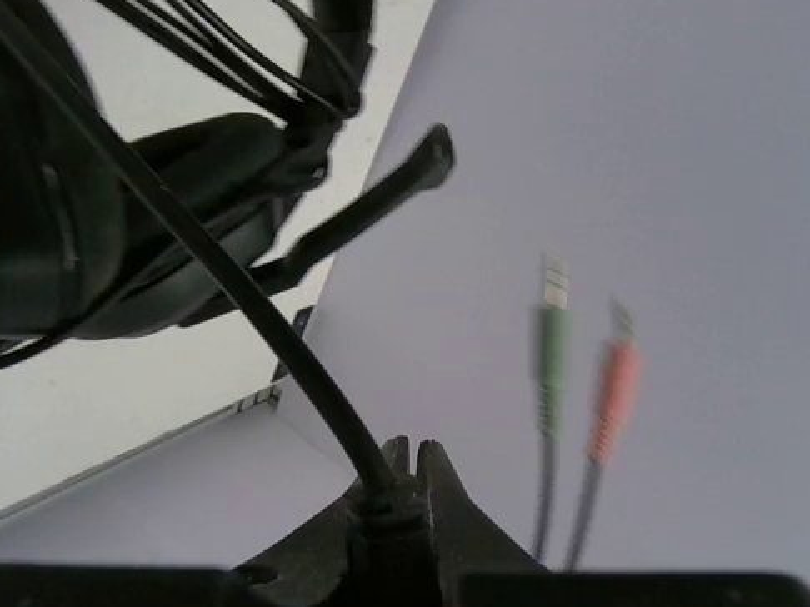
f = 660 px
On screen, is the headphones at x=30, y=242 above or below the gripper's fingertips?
above
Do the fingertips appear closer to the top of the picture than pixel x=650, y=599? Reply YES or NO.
YES
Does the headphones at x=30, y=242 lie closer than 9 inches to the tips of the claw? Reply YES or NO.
YES
